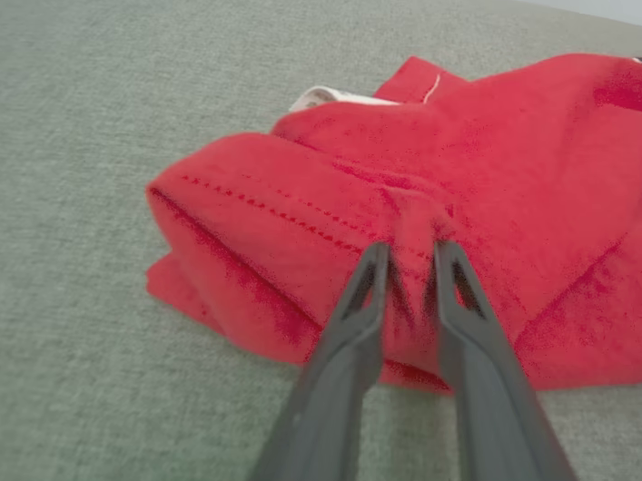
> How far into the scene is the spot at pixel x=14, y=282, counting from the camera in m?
Depth: 0.12m.
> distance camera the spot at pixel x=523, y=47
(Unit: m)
About 0.21m from the camera.
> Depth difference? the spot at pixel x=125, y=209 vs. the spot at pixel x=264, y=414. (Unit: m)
My estimate is 0.03m.
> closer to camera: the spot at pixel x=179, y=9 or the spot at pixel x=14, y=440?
The spot at pixel x=14, y=440 is the nearer one.
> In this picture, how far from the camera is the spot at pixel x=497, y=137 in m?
Close to 0.12m.
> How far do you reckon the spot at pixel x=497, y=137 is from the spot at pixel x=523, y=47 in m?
Close to 0.12m.
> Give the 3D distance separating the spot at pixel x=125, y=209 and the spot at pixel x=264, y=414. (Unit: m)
0.07m or so.
